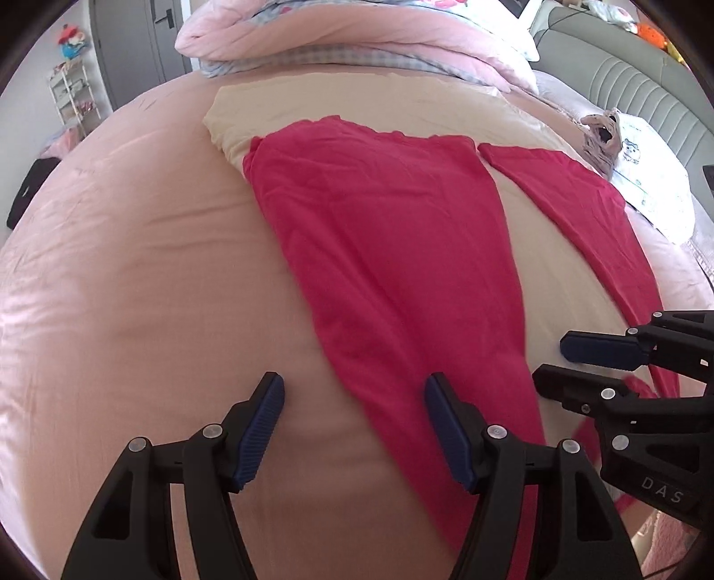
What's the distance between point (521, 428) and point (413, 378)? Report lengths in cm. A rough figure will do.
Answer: 6 cm
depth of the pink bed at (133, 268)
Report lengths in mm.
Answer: 146 mm
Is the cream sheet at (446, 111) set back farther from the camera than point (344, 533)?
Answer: yep
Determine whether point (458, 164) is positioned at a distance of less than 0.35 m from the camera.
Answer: yep
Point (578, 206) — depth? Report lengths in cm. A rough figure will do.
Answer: 19 cm
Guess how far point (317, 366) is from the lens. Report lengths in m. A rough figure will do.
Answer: 0.12 m
